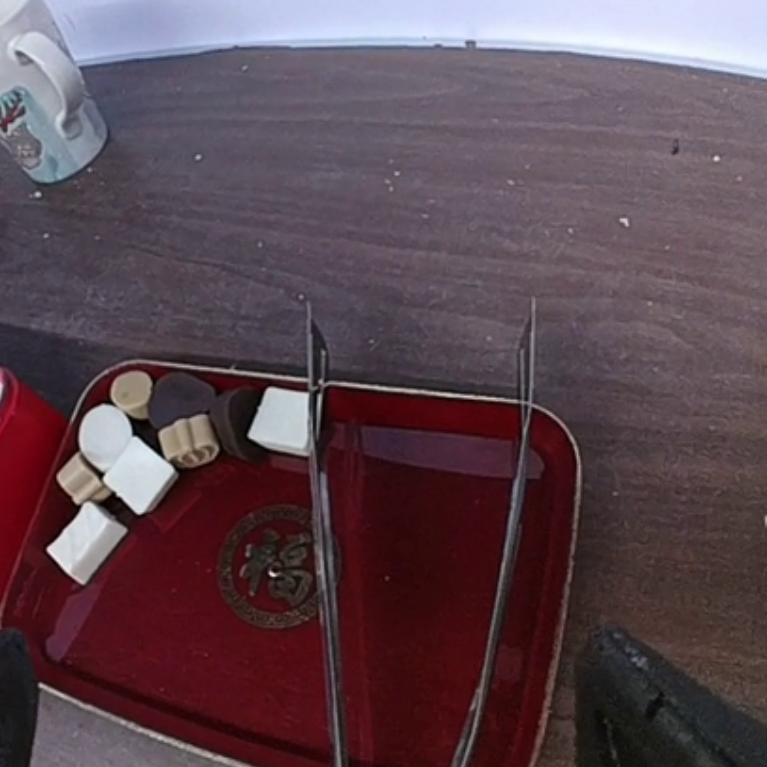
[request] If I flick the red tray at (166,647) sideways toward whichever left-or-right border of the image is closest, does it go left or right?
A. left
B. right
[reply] A.
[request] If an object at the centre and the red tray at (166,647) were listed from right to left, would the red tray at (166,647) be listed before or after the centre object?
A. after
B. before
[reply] A.
